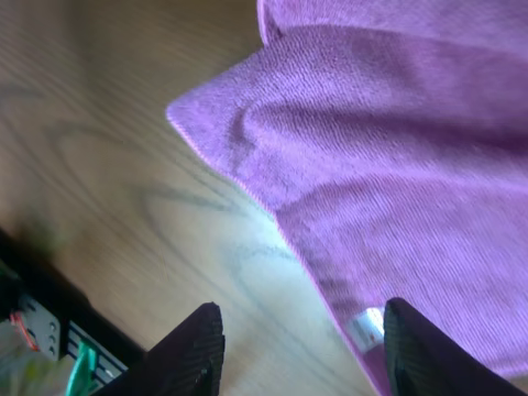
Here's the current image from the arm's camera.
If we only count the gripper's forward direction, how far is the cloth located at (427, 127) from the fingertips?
0.103m
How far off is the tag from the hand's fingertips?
0.148m
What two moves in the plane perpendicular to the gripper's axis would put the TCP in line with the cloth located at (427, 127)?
0.064m right, then 0.029m up
